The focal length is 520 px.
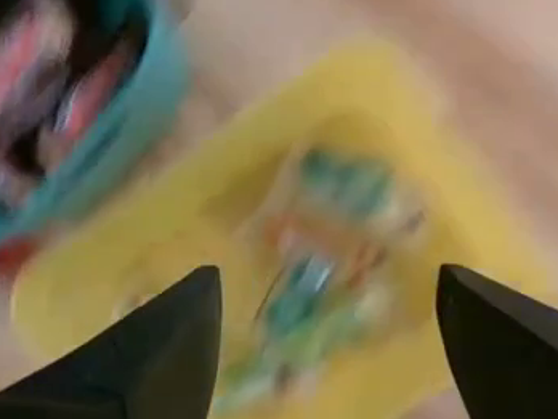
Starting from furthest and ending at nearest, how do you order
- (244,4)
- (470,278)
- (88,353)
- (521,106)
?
(244,4) → (521,106) → (470,278) → (88,353)

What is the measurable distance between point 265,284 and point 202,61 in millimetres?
118

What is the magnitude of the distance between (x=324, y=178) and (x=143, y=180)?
0.316ft

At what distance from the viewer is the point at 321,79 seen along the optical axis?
0.21m

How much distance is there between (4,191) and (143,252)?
72 millimetres

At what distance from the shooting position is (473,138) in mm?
245

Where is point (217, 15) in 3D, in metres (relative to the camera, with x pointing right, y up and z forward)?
(-0.032, 0.100, 0.266)

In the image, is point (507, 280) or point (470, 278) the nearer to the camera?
point (470, 278)

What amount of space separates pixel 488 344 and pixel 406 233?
0.539 ft

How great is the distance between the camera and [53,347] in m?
0.23

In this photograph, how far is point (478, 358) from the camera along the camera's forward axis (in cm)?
8.7

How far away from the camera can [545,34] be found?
0.784ft

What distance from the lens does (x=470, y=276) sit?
0.10 m

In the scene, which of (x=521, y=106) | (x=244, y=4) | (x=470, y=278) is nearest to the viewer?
(x=470, y=278)

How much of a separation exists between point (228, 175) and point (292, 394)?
112mm

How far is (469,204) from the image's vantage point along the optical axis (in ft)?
0.81

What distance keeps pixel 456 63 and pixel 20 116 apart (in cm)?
20.2

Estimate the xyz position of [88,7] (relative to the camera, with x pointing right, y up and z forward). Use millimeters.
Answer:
(-87, 93, 238)

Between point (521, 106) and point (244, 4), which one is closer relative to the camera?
point (521, 106)

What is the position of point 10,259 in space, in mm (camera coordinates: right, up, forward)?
(-146, -27, 284)

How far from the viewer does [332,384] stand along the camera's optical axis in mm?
256

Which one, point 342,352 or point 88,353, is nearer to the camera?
point 88,353

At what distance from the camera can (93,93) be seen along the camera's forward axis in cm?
23.6
